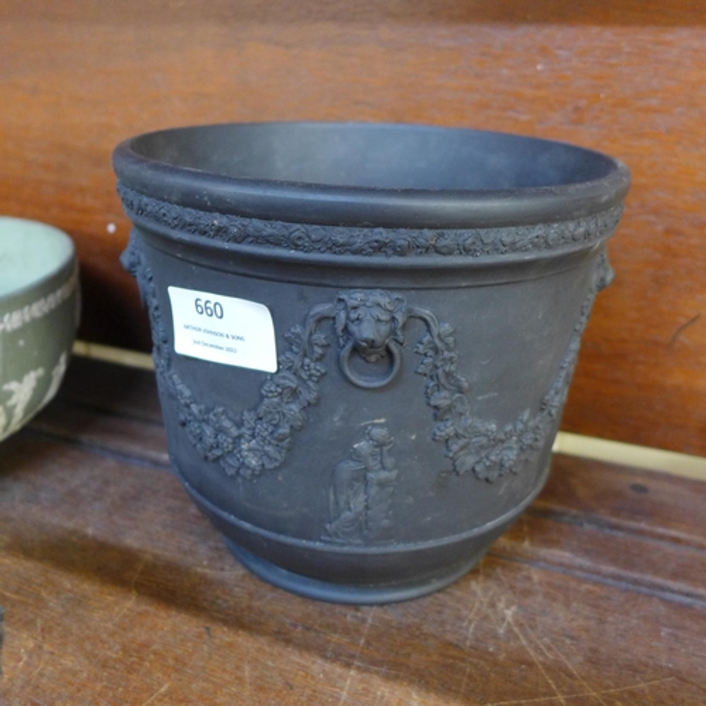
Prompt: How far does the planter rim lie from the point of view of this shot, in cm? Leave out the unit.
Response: 40.0

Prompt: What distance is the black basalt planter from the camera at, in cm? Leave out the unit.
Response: 41.9

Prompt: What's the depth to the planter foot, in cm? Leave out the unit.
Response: 52.5

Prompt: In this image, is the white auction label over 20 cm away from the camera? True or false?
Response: True.

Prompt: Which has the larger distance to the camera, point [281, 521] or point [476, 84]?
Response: point [476, 84]

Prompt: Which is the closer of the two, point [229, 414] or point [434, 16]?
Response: point [229, 414]

